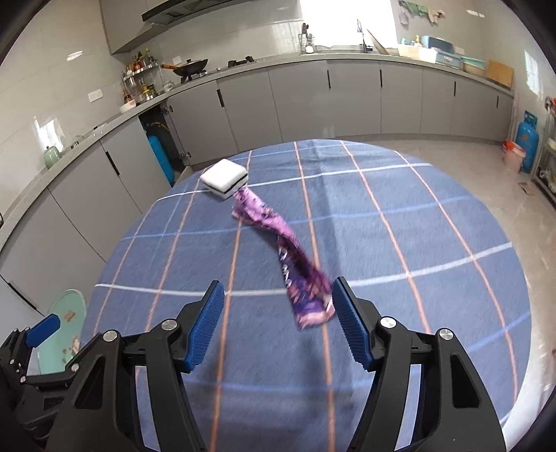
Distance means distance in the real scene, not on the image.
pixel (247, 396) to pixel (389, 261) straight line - 7.1 inches
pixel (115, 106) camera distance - 50.9 inches
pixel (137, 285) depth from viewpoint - 8.9 inches
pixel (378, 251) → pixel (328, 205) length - 3.6 inches
